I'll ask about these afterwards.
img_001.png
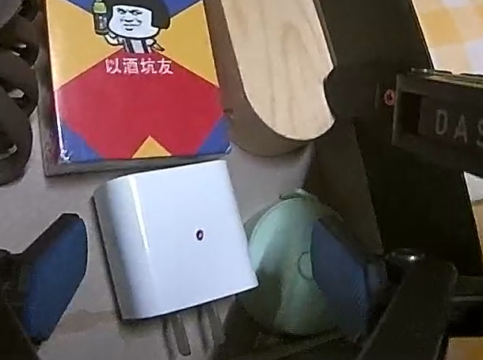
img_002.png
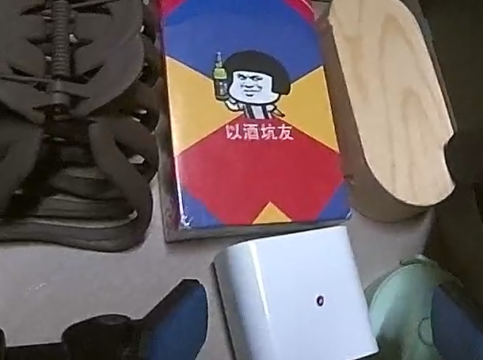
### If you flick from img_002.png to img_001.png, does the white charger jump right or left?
left

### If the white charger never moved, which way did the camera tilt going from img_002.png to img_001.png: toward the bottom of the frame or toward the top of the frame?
toward the bottom of the frame

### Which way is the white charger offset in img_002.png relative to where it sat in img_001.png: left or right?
right

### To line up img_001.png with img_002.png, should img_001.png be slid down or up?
down

